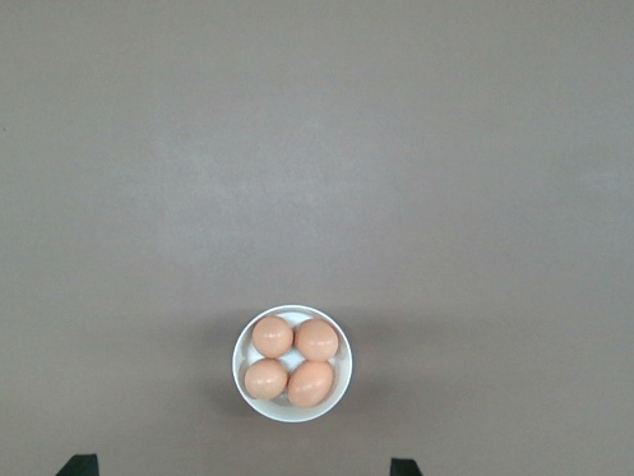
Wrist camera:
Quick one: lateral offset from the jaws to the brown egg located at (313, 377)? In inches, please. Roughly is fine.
2 inches to the right
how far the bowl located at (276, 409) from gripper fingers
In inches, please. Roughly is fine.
~14 inches
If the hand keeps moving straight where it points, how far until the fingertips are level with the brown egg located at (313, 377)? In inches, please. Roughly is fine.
~13 inches
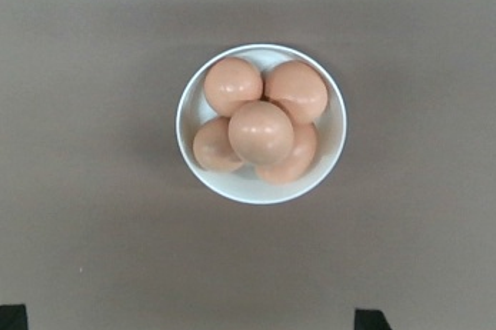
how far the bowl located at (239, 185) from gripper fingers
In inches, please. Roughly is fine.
~10 inches
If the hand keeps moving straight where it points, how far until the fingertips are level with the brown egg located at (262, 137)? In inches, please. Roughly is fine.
~8 inches
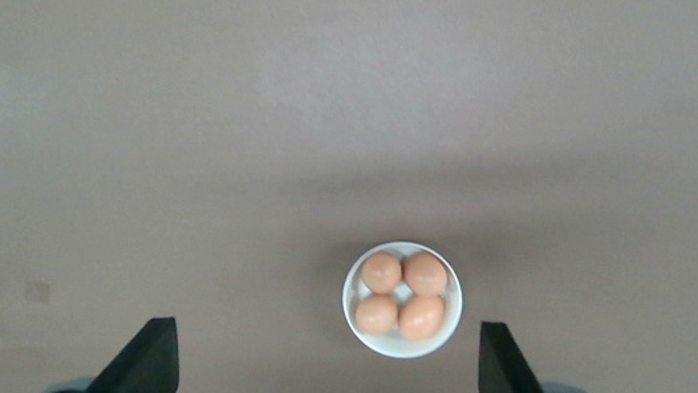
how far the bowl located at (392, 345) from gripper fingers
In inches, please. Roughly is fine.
~16 inches
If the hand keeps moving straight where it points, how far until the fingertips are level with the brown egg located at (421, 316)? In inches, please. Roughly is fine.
~13 inches
